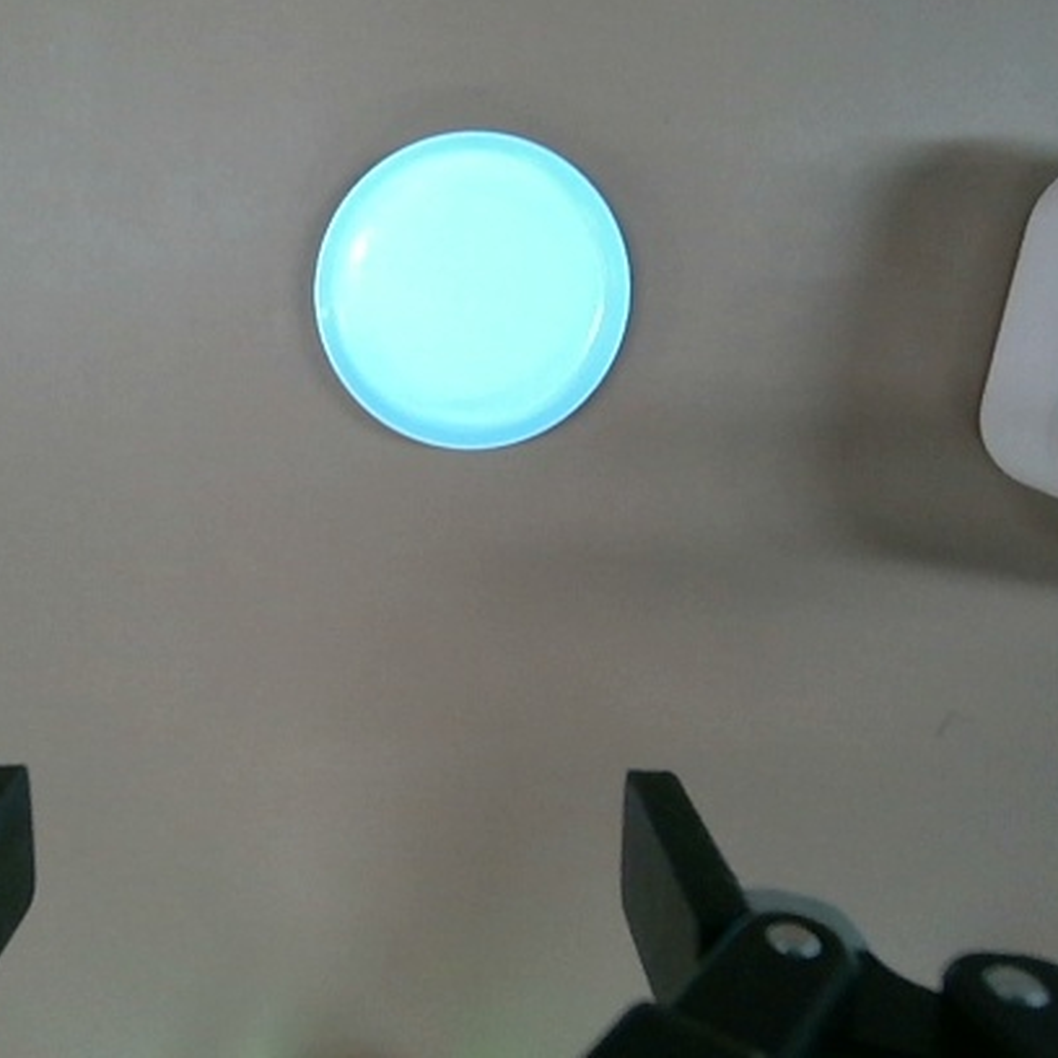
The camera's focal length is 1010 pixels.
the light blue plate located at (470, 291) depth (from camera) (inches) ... 23.8
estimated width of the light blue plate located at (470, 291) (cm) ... 18.5
